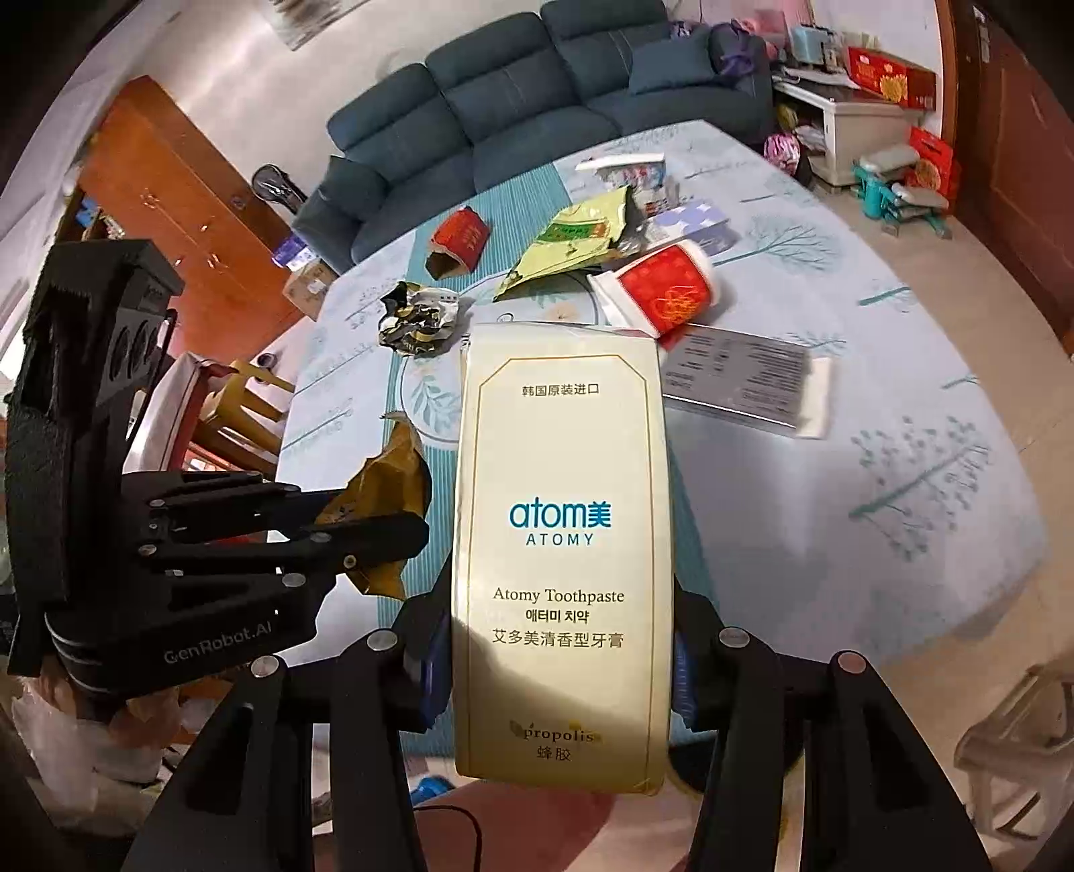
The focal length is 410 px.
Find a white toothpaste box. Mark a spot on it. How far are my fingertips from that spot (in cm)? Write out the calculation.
Where the fingertips would meet: pixel (557, 575), depth: about 12.9 cm
White toothpaste box: pixel (561, 607), depth: about 8.7 cm
Ahead = object depth - fingertip depth = 8.7 - 12.9 = -4.2 cm
Right of the fingertips: about 0.0 cm
Down from the fingertips: about -0.5 cm
Straight-line distance = sqrt(ahead^2 + right^2 + down^2) = sqrt((-4.2)^2 + 0.0^2 + (-0.5)^2) = 4.2 cm
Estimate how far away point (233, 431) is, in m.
1.273
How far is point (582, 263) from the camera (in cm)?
27.6
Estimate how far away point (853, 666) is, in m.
0.061
